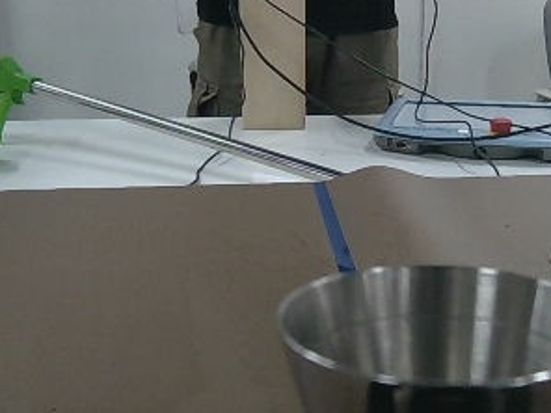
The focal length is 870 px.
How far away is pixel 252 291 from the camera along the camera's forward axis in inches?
19.62

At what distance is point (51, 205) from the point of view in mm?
649

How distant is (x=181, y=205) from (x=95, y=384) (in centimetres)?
25.0

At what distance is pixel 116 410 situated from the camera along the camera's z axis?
38.7cm

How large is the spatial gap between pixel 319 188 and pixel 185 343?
10.26 inches

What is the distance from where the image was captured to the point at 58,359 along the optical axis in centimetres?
43.2

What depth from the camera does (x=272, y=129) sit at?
4.240ft

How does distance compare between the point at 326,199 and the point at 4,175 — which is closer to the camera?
the point at 326,199

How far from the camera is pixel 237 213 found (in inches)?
24.70

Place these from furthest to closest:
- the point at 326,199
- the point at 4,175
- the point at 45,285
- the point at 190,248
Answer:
1. the point at 4,175
2. the point at 326,199
3. the point at 190,248
4. the point at 45,285

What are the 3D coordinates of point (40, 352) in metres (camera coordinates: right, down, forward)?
(-0.113, 0.071, 0.438)

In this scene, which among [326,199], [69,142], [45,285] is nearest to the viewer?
[45,285]

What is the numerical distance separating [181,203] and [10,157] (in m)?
0.595

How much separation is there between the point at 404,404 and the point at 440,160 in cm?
95.3

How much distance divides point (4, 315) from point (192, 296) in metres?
0.098

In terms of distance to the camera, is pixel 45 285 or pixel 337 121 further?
pixel 337 121

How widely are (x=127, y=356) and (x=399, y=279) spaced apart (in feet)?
0.717

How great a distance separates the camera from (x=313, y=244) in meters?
0.564

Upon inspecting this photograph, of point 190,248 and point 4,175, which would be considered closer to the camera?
point 190,248

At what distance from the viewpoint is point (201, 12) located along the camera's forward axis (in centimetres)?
167.2

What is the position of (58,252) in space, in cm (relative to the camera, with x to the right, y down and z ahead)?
(-13.5, 2.8, 56.2)

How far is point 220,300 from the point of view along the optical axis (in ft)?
1.604

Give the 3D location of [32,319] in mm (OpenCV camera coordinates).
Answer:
(-126, 59, 474)
